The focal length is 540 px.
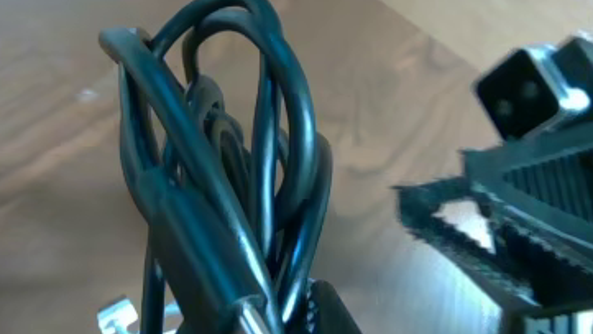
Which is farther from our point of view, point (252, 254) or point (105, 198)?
point (105, 198)

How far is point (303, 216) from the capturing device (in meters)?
0.098

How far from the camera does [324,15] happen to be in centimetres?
74.5

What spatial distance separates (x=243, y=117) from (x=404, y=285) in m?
0.217

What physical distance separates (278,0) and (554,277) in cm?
56.3

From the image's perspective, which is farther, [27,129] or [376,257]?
[376,257]

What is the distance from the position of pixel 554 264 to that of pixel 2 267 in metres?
0.313

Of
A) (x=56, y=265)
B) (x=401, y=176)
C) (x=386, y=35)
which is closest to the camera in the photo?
(x=56, y=265)

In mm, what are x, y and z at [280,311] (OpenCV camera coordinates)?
(-3, 21, 81)

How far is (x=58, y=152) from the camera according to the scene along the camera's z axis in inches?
15.88

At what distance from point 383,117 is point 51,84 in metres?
0.371

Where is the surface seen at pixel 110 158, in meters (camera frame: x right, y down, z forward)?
(-0.149, -0.007, 0.423)

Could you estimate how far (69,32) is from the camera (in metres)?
0.490

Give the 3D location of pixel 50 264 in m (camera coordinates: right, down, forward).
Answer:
(-0.163, 0.064, 0.349)

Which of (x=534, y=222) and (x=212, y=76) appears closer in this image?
(x=534, y=222)

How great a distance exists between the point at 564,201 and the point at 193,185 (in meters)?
0.165

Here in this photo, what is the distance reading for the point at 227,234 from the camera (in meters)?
0.078

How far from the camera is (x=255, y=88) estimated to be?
568 mm

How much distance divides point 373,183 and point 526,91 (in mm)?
294

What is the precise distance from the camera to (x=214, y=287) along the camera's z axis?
0.072 m

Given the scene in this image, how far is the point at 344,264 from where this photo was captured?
0.469 metres

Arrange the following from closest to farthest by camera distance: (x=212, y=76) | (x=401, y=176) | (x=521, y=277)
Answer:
(x=521, y=277) → (x=212, y=76) → (x=401, y=176)

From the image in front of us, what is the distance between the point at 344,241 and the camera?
48.6 cm
